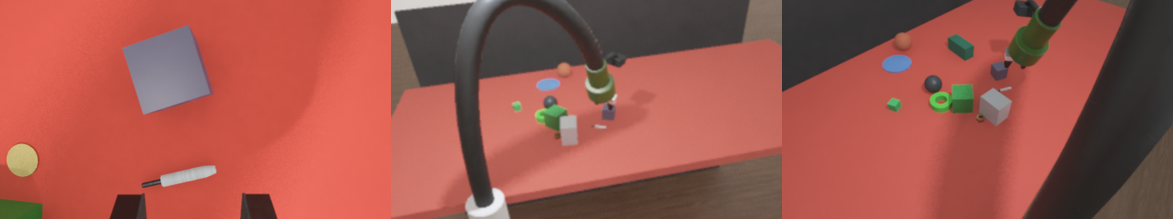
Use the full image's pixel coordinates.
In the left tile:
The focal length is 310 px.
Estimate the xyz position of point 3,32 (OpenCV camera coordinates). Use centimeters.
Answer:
(-13.3, -5.4, 21.4)

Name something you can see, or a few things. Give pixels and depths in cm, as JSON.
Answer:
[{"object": "coin", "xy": [23, 160], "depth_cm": 21.4}, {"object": "plug", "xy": [183, 176], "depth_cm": 19.6}, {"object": "block", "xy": [168, 70], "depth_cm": 16.4}]

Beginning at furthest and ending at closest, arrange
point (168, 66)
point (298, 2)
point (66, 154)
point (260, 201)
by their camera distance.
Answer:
1. point (66, 154)
2. point (298, 2)
3. point (168, 66)
4. point (260, 201)

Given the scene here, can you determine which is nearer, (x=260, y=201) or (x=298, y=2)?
(x=260, y=201)

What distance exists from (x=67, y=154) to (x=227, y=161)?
0.11m

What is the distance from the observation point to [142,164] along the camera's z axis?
207 mm

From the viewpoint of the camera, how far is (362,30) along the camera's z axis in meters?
0.19

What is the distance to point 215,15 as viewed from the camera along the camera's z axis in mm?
198

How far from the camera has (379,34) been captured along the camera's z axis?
0.613 feet

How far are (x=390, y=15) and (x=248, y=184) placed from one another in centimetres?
13.5

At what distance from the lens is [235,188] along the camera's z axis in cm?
20.1

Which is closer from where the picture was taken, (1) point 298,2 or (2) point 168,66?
(2) point 168,66

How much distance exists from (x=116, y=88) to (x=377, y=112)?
0.17 meters

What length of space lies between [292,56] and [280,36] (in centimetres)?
1.4

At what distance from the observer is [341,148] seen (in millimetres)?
192

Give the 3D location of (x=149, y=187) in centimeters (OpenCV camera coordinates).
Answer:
(-3.1, 5.3, 20.7)

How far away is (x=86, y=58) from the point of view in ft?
0.68

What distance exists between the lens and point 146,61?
16.5cm
